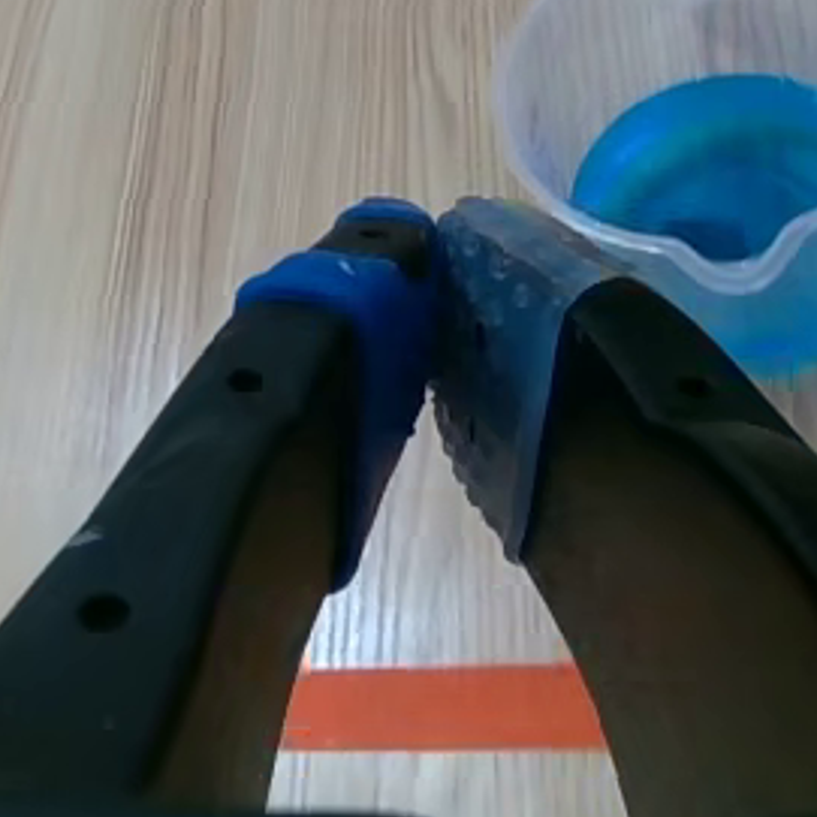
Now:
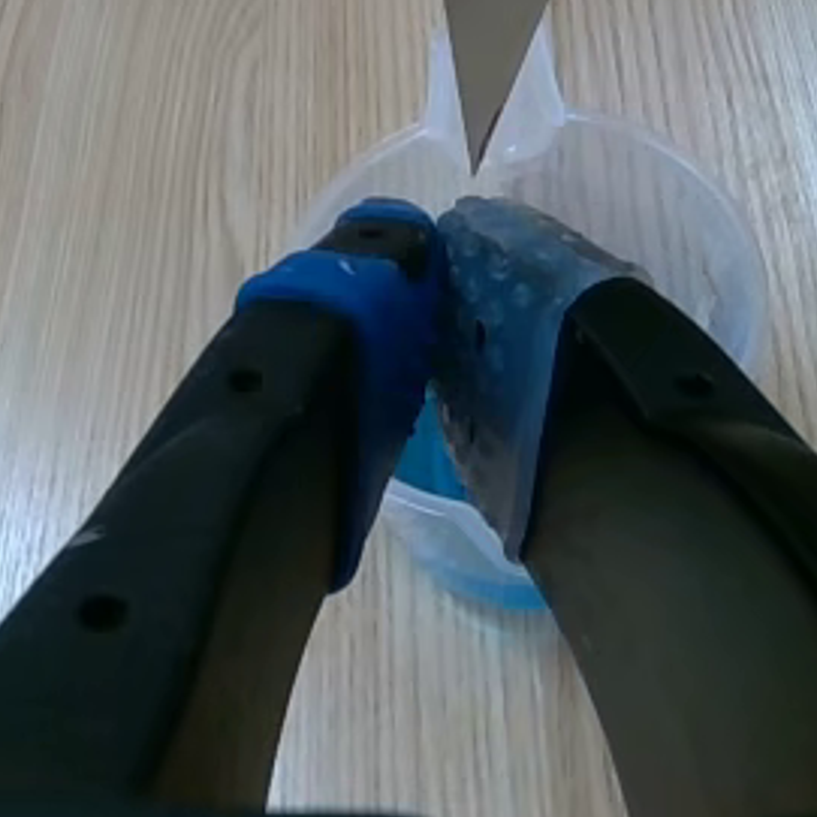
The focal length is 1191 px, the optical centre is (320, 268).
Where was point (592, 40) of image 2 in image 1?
out of view
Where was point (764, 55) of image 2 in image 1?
out of view
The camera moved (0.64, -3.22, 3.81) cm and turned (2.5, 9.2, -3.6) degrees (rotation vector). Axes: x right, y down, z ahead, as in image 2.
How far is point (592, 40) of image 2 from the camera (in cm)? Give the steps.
In image 1: out of view, so can't triangulate
Depth by eye ≈ 37.3 cm
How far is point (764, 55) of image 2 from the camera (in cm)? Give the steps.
In image 1: out of view, so can't triangulate
Depth by eye ≈ 35.6 cm
